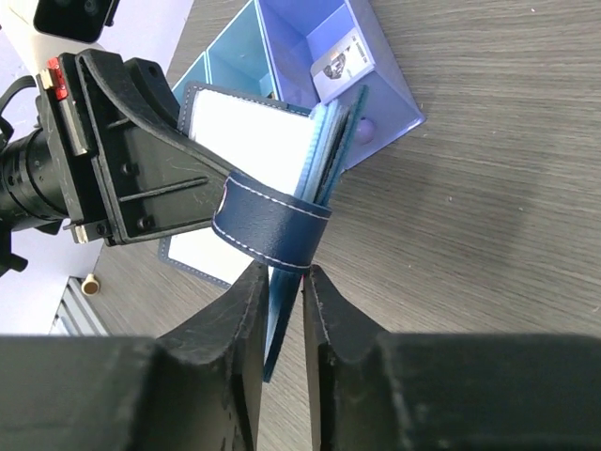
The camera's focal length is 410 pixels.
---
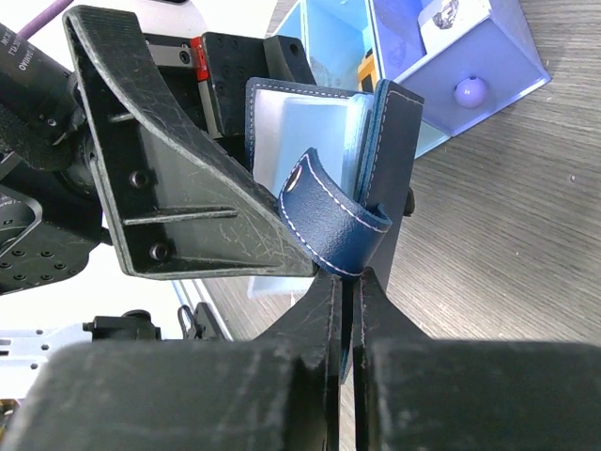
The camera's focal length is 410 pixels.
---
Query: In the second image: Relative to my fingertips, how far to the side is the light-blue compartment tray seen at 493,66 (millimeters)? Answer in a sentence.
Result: The left/right gap between the gripper fingers and the light-blue compartment tray seen at 493,66 measures 80 millimetres right.
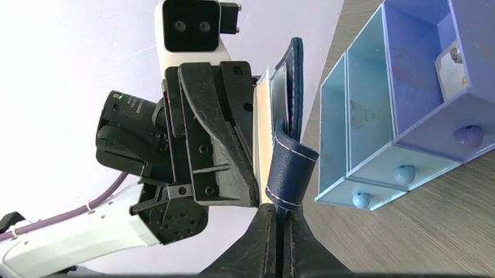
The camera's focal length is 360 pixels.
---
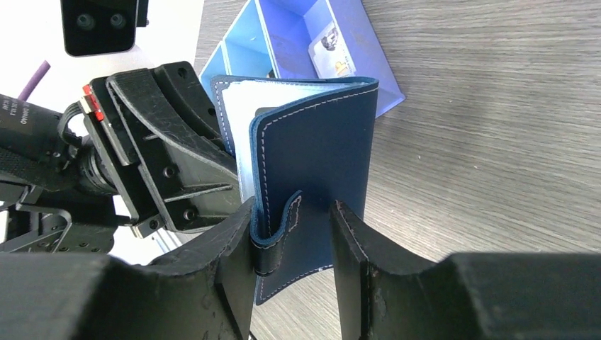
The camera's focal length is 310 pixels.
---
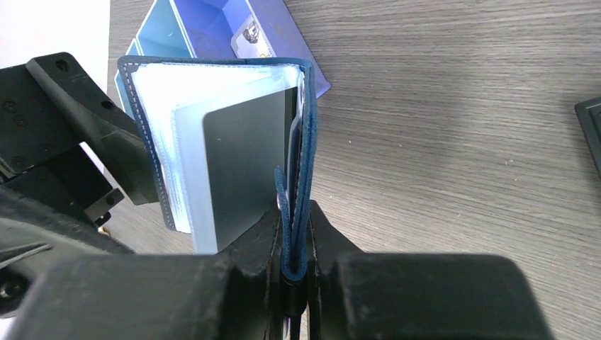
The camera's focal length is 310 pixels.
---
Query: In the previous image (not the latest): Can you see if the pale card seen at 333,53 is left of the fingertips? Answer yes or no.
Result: no
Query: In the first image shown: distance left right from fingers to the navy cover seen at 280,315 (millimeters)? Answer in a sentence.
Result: The off-center distance of the navy cover seen at 280,315 from the gripper centerline is 1 millimetre left.
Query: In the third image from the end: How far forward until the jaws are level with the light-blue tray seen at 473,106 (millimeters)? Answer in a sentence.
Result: The forward offset of the light-blue tray seen at 473,106 from the gripper's fingertips along the approach axis is 102 millimetres.
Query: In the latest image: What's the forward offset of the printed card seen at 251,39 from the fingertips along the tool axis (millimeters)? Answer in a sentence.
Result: The along-axis distance from the fingertips to the printed card seen at 251,39 works out to 211 millimetres.
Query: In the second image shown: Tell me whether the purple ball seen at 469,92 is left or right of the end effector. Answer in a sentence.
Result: Measured against the claw, the purple ball seen at 469,92 lies right.
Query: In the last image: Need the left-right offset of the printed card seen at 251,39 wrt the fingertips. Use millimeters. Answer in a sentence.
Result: Taken left-right from the claw, the printed card seen at 251,39 is located 48 millimetres left.
